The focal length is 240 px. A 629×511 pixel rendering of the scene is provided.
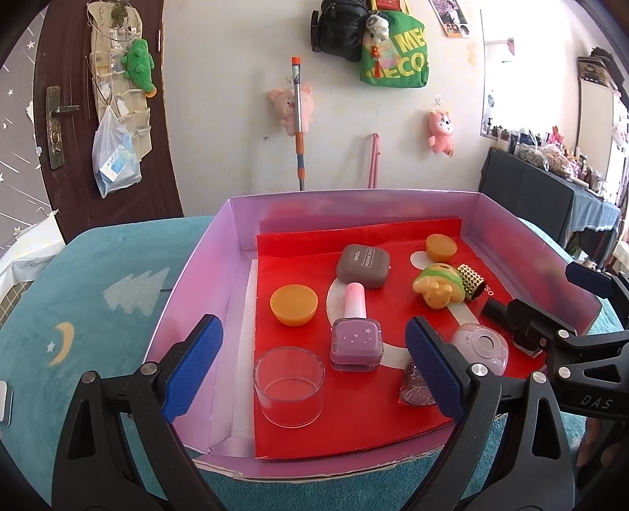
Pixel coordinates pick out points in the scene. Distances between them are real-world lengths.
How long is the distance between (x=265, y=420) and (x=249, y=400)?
0.065 ft

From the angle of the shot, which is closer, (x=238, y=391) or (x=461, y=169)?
(x=238, y=391)

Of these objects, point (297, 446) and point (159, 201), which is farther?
point (159, 201)

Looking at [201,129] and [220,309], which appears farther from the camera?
[201,129]

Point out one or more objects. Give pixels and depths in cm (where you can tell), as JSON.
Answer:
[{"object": "lilac cardboard box", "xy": [197, 283], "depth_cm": 14.8}, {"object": "grey eye shadow case", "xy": [364, 265], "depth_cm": 21.4}, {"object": "clear glass cup", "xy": [289, 391]}, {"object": "dark door", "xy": [79, 118]}, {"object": "purple nail polish bottle", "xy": [356, 338], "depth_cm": 15.0}]

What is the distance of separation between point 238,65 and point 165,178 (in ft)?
2.165

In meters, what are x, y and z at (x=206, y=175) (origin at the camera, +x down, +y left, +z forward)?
(-0.393, 0.551, 1.144)

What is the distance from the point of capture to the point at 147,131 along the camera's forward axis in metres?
0.769

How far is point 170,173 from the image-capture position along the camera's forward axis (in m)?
1.078

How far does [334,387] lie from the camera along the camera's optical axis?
5.48 inches

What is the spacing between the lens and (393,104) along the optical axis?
3.188 ft

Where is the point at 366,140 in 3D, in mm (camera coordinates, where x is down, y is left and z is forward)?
(-538, -267, 1081)

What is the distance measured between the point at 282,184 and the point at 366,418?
46.45 inches

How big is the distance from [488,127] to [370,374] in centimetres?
154.7

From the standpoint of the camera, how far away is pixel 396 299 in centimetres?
20.4

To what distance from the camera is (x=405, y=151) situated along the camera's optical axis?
111.0 cm

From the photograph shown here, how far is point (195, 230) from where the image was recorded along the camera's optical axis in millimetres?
319

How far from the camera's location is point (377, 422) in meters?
0.115
